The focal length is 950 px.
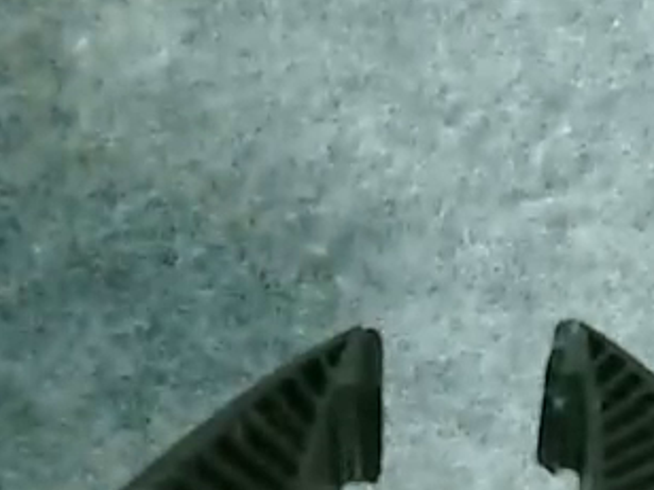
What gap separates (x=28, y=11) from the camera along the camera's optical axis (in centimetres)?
18.4

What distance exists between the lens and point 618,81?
0.557ft

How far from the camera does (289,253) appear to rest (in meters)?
0.175

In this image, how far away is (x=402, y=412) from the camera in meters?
0.170

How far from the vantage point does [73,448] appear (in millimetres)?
177

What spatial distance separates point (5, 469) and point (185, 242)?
0.160 feet

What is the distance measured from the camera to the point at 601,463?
0.099m

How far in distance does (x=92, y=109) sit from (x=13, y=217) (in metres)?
0.024

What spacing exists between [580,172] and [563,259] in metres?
0.016

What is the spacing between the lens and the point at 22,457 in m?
0.178

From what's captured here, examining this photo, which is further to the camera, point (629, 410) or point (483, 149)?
point (483, 149)

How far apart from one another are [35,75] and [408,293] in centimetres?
7.9

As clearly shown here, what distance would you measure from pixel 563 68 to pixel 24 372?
110 mm

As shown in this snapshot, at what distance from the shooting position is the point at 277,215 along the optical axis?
0.176 meters

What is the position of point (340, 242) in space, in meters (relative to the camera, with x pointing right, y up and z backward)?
(0.002, 0.000, -0.174)

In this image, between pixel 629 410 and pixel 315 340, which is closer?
pixel 629 410

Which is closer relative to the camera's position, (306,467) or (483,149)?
(306,467)

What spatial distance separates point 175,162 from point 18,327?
4.0 cm

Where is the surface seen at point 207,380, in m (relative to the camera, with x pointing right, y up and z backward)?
(-0.021, -0.024, -0.175)

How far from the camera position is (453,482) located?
0.553 feet

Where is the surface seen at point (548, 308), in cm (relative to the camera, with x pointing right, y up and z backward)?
(4.0, -1.2, -16.9)
